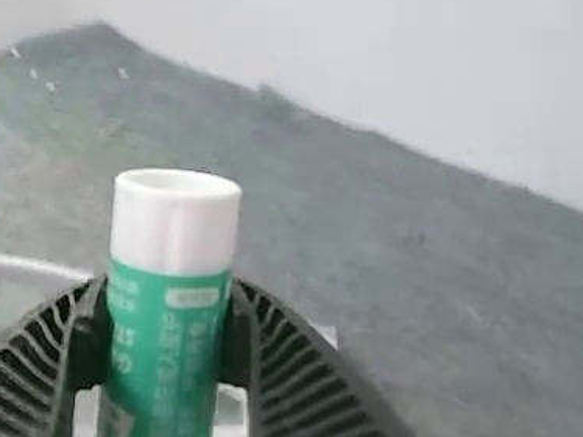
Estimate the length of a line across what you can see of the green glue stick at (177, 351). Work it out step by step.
Actual size ~ 1.8 cm
Edges: (111, 345), (220, 355)
Size in pixels = sqrt((220 - 111)**2 + (355 - 345)**2) = 109 px
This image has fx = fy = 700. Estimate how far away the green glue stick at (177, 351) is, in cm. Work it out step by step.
Distance from the camera = focal length * actual size / size in pixels = 700 * 1.8 / 109 = 11.6 cm
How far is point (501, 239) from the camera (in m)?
0.459
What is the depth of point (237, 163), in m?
0.545
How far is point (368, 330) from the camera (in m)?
0.399
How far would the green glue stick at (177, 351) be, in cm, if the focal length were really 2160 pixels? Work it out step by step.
Distance from the camera = focal length * actual size / size in pixels = 2160 * 1.8 / 109 = 35.7 cm
